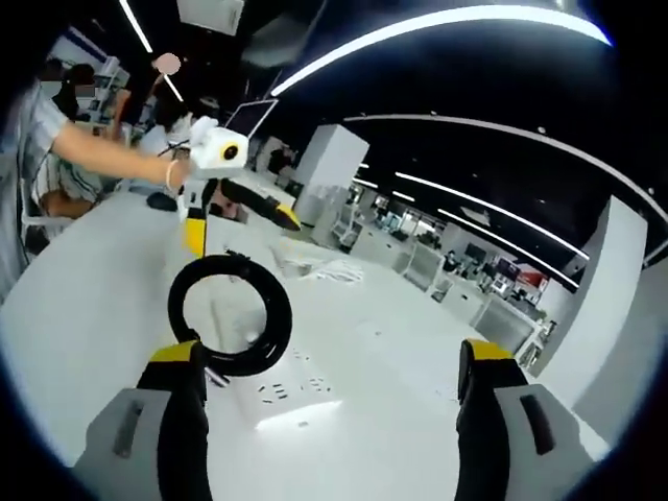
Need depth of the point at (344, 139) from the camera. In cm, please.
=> About 433.1cm.
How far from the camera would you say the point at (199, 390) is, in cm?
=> I'd say 6.8cm.
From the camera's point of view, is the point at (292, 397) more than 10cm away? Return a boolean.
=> true
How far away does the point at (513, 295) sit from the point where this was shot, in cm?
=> It's 336.3cm away.
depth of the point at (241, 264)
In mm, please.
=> 139mm or so.
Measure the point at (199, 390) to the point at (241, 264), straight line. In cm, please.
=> Estimated: 8.8cm.
